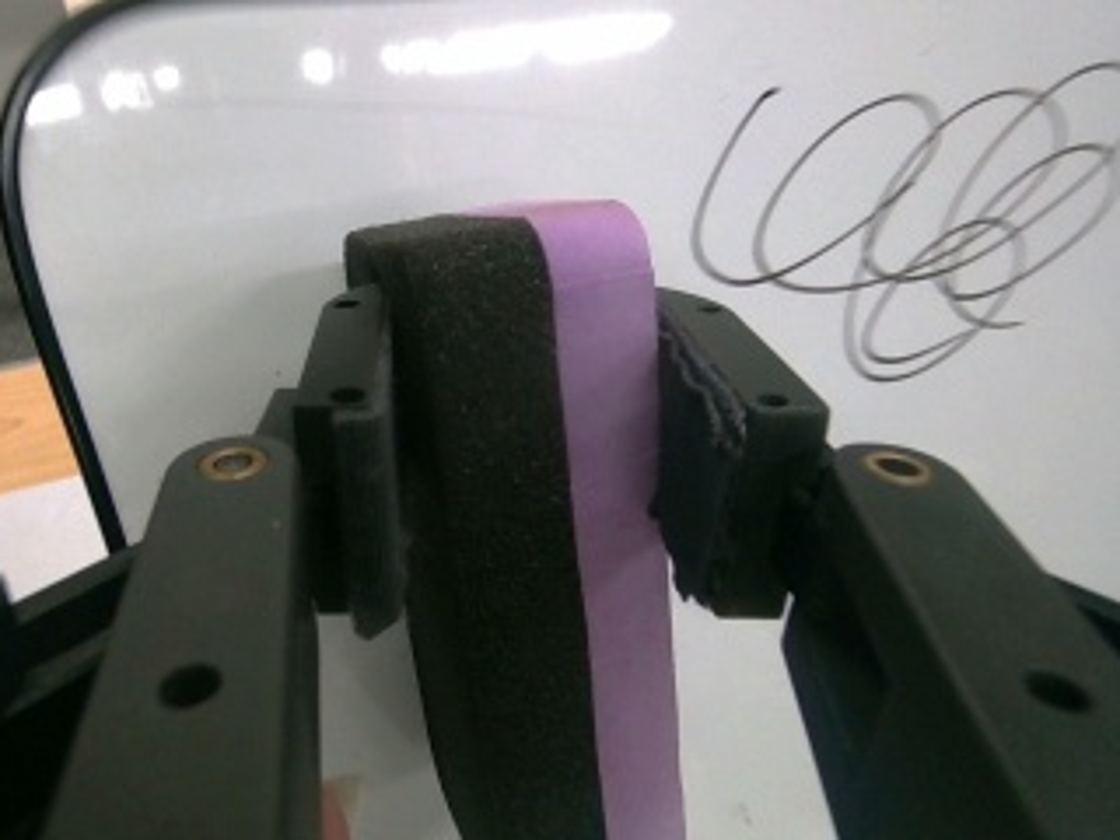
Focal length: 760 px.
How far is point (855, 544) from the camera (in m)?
0.069
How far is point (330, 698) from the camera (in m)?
0.145
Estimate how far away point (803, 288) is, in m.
0.176
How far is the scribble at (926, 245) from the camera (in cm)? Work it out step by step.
True size ~ 6.7 cm
Opposite edges: (915, 95), (936, 364)
Apparent size = sqrt((936 - 915)**2 + (364 - 95)**2) = 270 px
Depth = focal length * true size / apparent size = 760 * 6.7 / 270 = 18.9 cm
